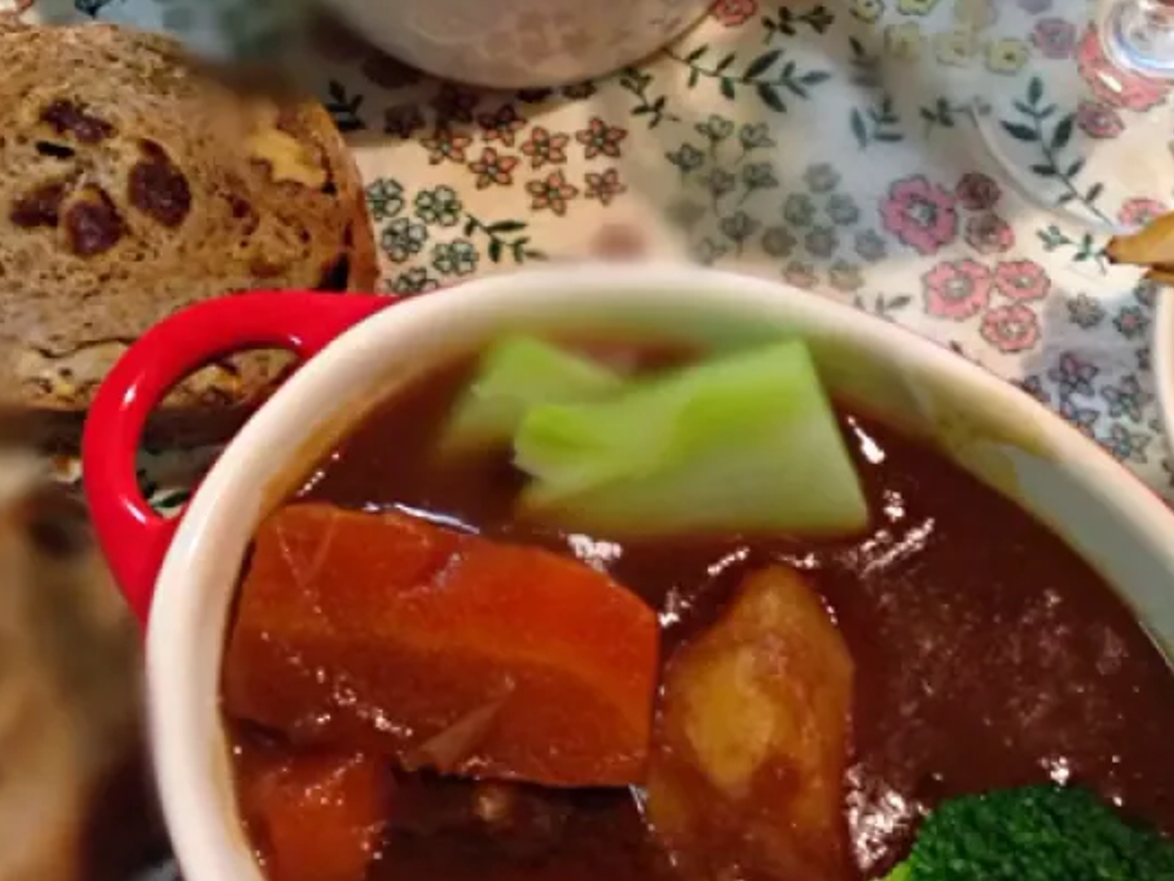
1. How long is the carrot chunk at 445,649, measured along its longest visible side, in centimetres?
5.7 centimeters
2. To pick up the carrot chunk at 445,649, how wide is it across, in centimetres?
3.1 centimeters
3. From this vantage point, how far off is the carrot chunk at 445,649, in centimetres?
35.9 centimeters
